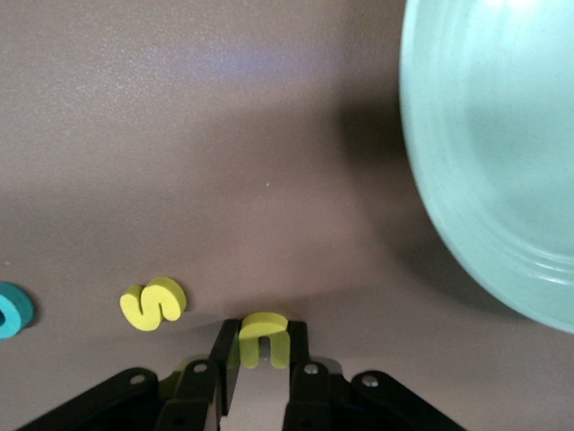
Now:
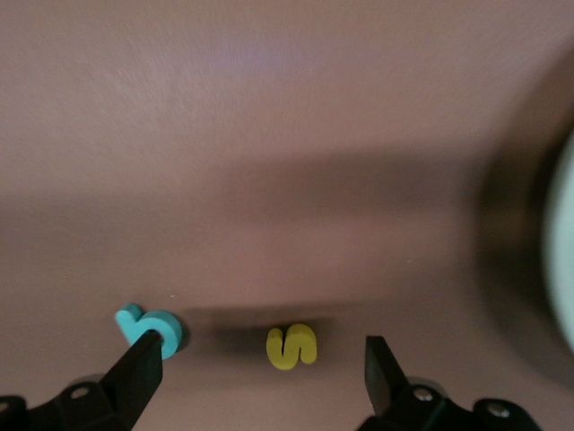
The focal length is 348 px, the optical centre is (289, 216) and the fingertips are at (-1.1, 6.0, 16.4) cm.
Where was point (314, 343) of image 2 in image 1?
[173, 296]
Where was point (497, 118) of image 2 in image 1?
out of view
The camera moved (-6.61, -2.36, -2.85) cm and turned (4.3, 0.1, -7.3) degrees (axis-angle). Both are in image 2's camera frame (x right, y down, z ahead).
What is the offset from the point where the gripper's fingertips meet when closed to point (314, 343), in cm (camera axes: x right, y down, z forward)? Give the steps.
Same point in image 1: (173, 296)
Lens distortion: small
Corrected for the turn = (173, 296) rotated by (-4.3, -0.1, 7.3) degrees = (159, 308)
Disparity in x = 159 - 314 = -155 px
Pixels from centre = 159 - 289 = -130 px
Depth = (focal length · move right - pixels from centre · move ahead) / disparity = (348 · (-6.61) - (-130) · (-2.85)) / (-155) = (-2300.28 - 370.5) / (-155) = -2670.78 / (-155) = 17.2 cm
Right of the camera = (x - centre x) · depth / focal length = (314 - 289) · 17.2 / 348 = 1.2 cm
Down from the camera = (y - centre y) · depth / focal length = (343 - 216) · 17.2 / 348 = 6.3 cm
From the fingertips = (right, down, depth) - fingertips = (1.2, 6.3, 17.2) - (-1.1, 6.0, 16.4) = (2.3, 0.3, 0.8) cm
Between the fingers? maybe
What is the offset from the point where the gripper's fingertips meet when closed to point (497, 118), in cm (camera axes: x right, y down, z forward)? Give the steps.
Same point in image 1: out of view, so can't triangulate
Depth by eye ≈ 14.8 cm
Right of the camera ≈ 9.0 cm
Down from the camera ≈ -4.2 cm
From the fingertips = (right, down, depth) - fingertips = (9.0, -4.2, 14.8) - (-1.1, 6.0, 16.4) = (10.1, -10.2, -1.6) cm
Between the fingers? no
